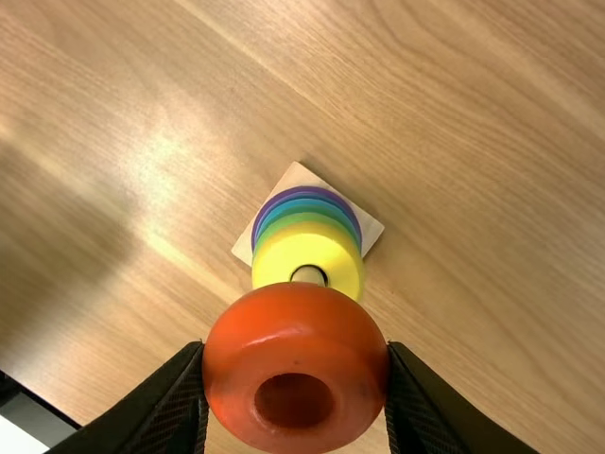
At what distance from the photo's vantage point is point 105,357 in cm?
31.4

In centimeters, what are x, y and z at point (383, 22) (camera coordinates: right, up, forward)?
(6.3, 15.1, 26.6)

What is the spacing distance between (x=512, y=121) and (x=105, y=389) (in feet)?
1.312

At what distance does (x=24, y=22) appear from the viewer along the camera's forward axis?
27.5cm

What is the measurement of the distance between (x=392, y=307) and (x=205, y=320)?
15.5 cm

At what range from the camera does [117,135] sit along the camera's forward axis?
286 mm

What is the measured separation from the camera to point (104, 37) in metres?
0.275

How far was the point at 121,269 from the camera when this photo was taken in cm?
30.2

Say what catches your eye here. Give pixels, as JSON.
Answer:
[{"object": "peg", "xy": [309, 274]}, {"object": "yellow ring", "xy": [307, 248]}, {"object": "orange ring", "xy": [294, 326]}]

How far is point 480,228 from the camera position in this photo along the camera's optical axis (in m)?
0.286

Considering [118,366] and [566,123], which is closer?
[566,123]

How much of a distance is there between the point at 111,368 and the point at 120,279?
0.081 metres

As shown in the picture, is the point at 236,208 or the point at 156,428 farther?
the point at 236,208

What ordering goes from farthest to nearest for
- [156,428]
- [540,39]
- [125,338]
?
[125,338] → [540,39] → [156,428]

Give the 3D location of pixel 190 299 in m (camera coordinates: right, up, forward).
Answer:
(-0.088, -0.058, 0.303)

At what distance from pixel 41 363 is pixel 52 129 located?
0.201 metres

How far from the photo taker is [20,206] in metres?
0.297

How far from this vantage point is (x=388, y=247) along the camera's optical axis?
0.955 ft
